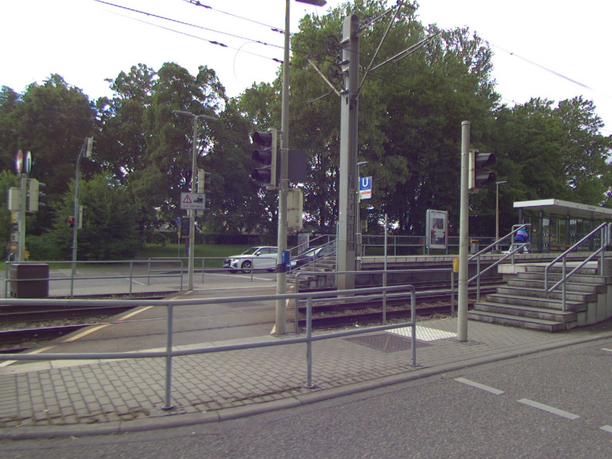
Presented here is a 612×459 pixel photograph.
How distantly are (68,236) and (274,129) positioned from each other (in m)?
25.6

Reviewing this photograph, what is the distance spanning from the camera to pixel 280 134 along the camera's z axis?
22.2 ft

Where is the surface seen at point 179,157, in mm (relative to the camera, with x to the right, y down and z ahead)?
(-8900, -4870, 30672)

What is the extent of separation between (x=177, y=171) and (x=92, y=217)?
11280 millimetres

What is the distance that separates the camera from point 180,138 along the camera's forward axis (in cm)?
3114

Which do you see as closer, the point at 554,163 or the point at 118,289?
the point at 118,289

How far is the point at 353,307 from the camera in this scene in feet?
35.1

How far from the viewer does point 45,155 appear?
1452 inches

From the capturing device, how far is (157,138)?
34019 millimetres

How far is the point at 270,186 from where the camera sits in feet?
21.9

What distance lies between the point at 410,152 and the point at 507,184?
8.73m

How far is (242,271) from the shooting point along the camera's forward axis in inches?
822

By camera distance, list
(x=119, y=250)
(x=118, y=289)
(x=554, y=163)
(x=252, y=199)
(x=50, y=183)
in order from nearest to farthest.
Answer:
(x=118, y=289)
(x=119, y=250)
(x=252, y=199)
(x=50, y=183)
(x=554, y=163)

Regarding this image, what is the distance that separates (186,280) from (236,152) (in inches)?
737

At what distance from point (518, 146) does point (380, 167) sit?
66.3 feet

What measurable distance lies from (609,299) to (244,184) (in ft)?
89.9

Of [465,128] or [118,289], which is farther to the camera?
[118,289]

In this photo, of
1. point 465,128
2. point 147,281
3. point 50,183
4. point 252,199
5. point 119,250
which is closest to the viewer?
point 465,128

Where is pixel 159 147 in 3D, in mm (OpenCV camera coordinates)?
(-10590, -5699, 31513)

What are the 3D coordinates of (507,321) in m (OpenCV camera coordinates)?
(3.58, 1.57, 8.03)

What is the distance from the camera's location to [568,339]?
6.76 meters

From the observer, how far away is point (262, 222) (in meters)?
40.8
